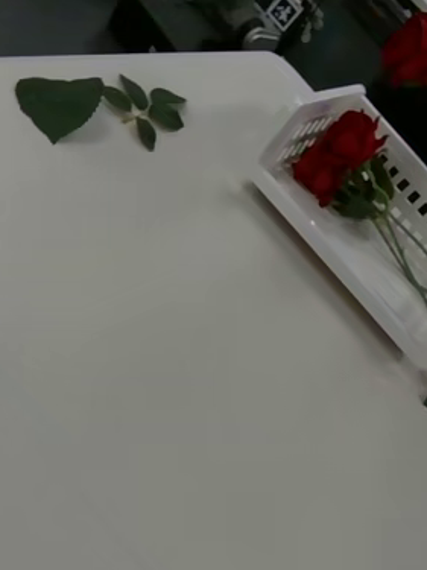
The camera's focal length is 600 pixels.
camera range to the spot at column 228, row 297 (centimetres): 62.6
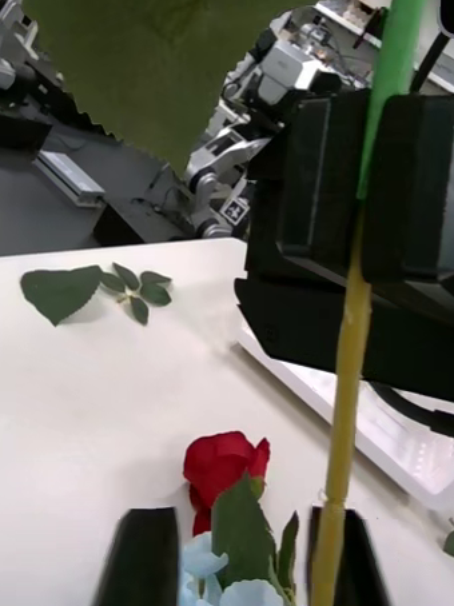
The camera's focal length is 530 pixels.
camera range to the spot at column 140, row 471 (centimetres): 46.7
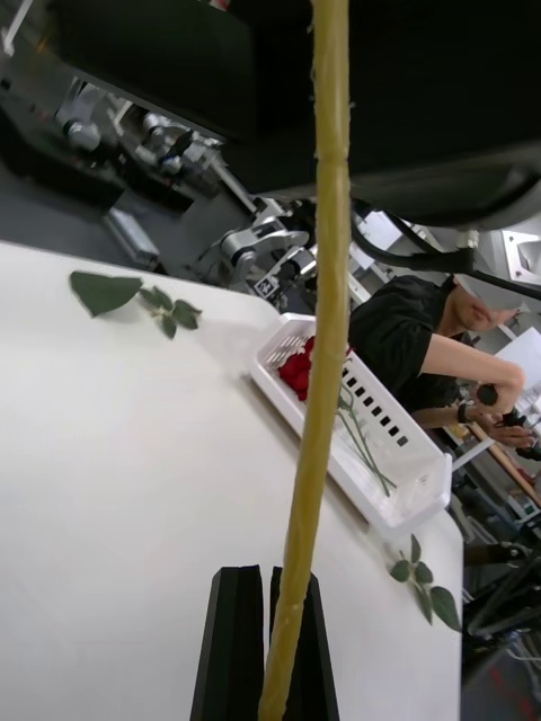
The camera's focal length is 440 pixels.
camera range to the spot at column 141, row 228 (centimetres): 290.3
